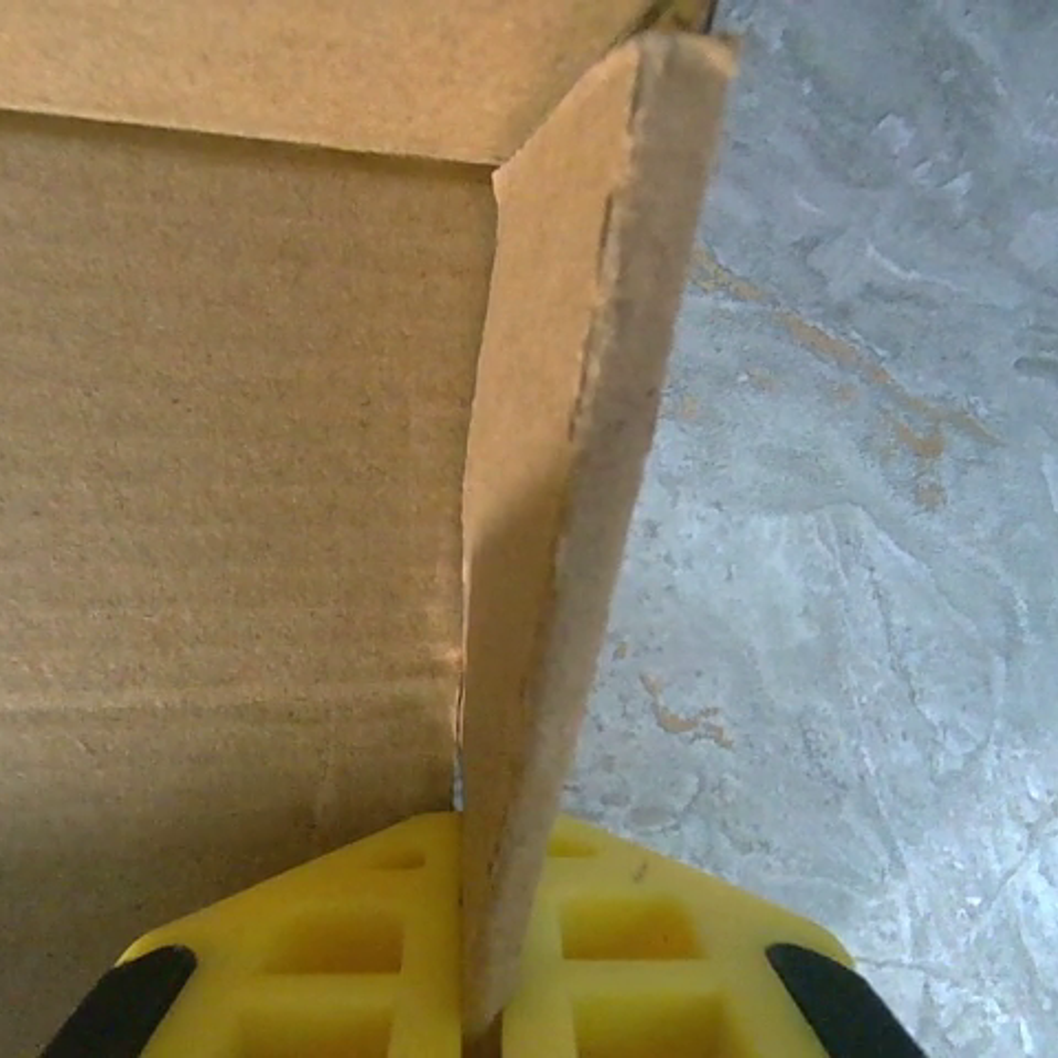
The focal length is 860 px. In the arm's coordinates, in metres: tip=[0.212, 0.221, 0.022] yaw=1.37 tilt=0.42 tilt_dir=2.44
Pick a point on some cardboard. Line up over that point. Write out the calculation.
Cardboard: at (137, 292)
Spot straight below the gripper: (461, 819)
Offset right in the image ≈ -0.034 m
Offset up in the image ≈ 0.060 m
Image right, in the arm's axes = (cos(yaw), sin(yaw)) = (cos(1.37), sin(1.37)) = (0.199, 0.980)
Image up, in the arm's axes = (-sin(yaw), cos(yaw)) = (-0.980, 0.199)
Move = offset right * image right + offset up * image up = -0.034 * (0.199, 0.980) + 0.060 * (-0.980, 0.199) = (-0.066, -0.021) m
Target = tip + move = (0.212, 0.221) + (-0.066, -0.021) = (0.146, 0.200) m
Distance to move = sqrt((-0.066)^2 + (-0.021)^2) = 0.069 m
Lined up to begin with (within 0.02 m)? 0.069 >= 0.02, so no
